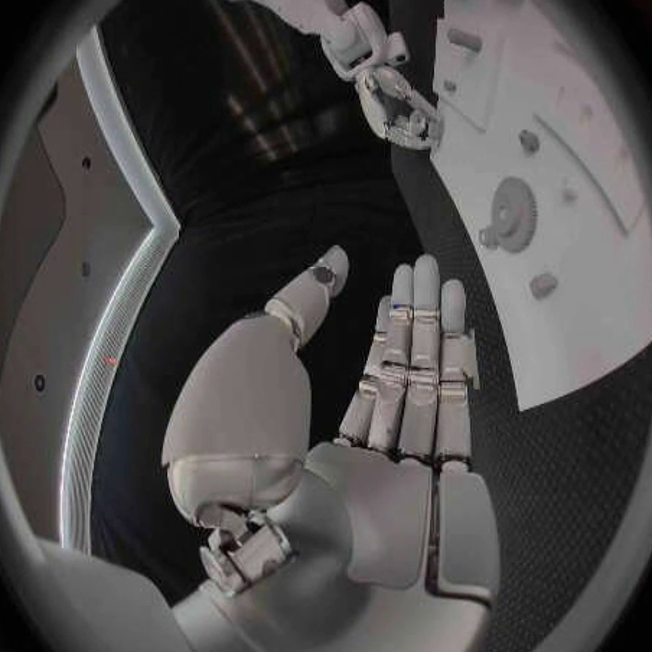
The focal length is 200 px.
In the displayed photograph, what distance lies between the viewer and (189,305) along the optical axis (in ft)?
3.112

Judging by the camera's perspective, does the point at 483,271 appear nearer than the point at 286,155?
Yes

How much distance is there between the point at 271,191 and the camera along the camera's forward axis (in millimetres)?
1349

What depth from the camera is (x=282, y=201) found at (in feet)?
4.139

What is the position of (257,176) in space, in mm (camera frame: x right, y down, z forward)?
(-508, -888, 1256)

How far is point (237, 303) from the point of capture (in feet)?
2.890

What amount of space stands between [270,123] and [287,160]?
0.255m

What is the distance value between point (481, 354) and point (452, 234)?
17.6cm

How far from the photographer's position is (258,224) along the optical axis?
118.2 centimetres

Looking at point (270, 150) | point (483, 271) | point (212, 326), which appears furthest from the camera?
point (270, 150)

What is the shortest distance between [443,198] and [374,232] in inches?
26.06

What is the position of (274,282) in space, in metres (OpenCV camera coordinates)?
(-0.242, -0.167, 0.904)

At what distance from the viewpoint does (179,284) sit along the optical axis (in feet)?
3.481

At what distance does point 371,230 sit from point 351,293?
0.358m

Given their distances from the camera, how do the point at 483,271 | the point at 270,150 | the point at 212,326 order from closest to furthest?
the point at 483,271, the point at 212,326, the point at 270,150

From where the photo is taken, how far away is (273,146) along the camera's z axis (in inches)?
43.06

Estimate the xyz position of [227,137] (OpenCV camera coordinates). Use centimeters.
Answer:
(-66.3, -101.5, 99.6)

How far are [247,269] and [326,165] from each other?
0.796 meters

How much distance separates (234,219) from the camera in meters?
1.293

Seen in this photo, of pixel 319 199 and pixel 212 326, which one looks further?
pixel 319 199

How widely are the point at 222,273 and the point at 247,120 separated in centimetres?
80.8

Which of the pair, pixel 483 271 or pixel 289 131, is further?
pixel 289 131

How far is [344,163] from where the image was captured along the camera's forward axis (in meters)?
1.162
